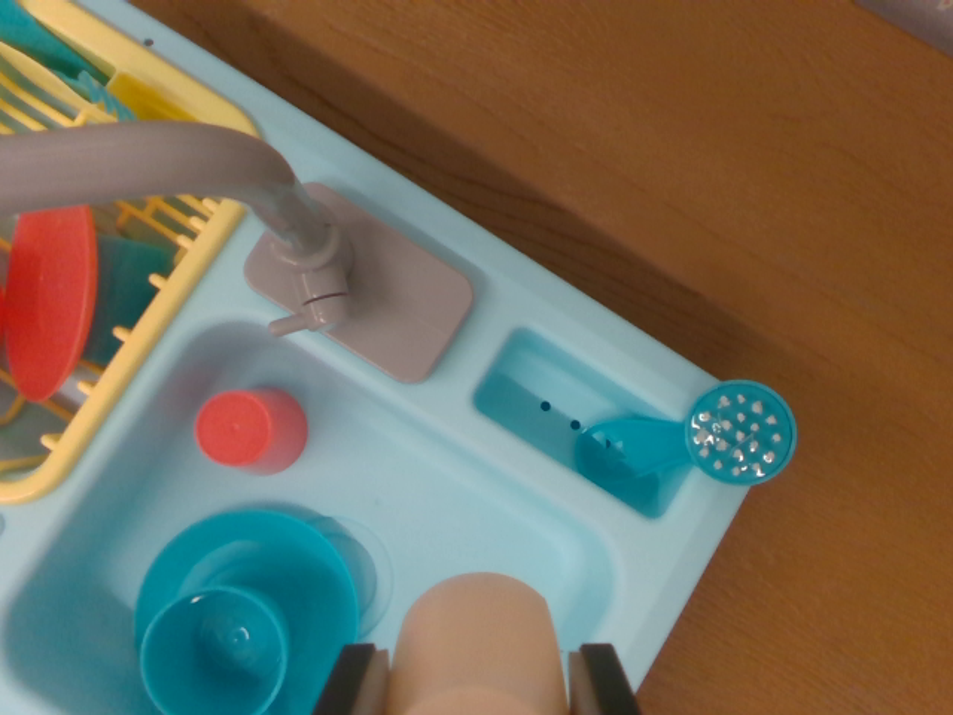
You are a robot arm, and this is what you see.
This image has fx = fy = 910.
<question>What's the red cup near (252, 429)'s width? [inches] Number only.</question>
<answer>1.3</answer>
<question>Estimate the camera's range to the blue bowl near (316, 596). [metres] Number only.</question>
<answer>0.409</answer>
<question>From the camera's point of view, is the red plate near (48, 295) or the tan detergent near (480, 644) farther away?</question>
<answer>red plate</answer>
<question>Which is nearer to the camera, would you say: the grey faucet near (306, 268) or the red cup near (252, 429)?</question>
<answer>grey faucet</answer>
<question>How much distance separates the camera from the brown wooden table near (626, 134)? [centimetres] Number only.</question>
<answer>48.2</answer>
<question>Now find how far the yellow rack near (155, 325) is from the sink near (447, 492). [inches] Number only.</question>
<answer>5.9</answer>
